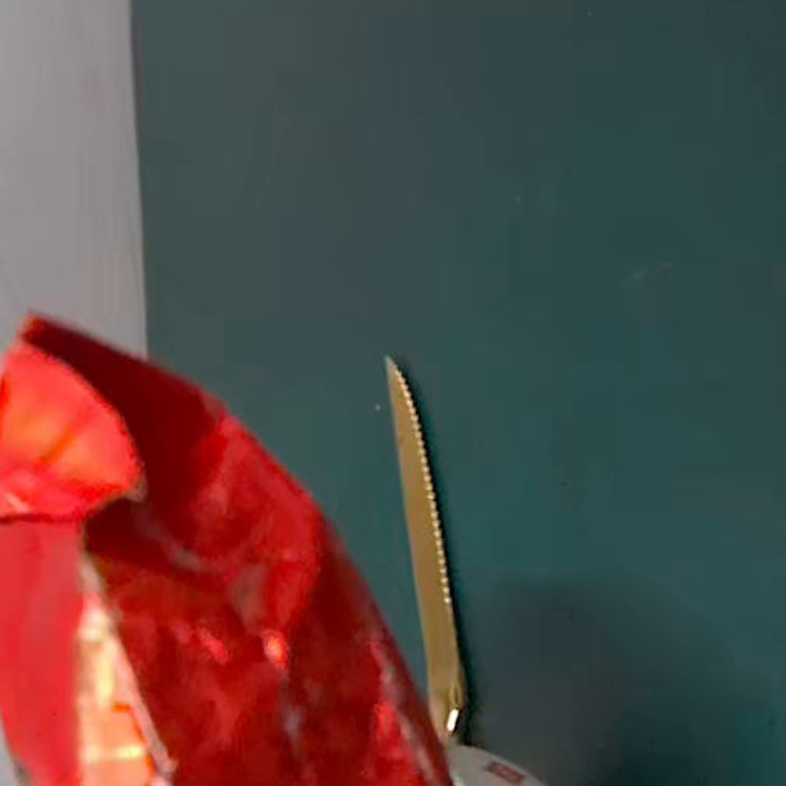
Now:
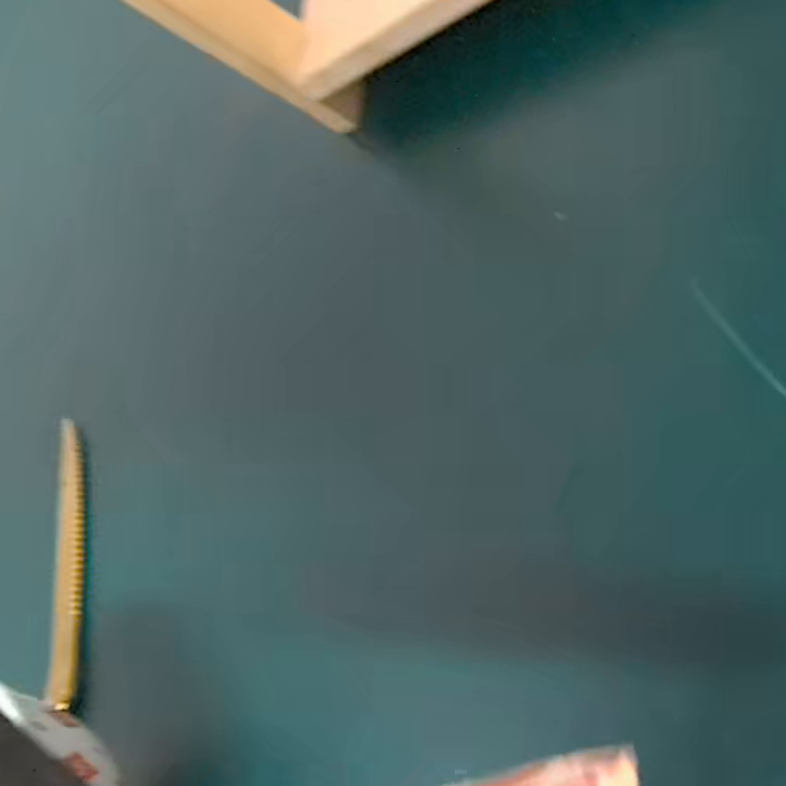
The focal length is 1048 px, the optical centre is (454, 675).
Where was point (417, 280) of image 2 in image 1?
out of view
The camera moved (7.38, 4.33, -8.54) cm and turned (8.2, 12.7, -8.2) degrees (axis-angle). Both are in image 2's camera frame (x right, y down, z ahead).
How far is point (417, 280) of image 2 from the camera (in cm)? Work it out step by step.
In image 1: out of view, so can't triangulate
Estimated depth ≈ 30.0 cm
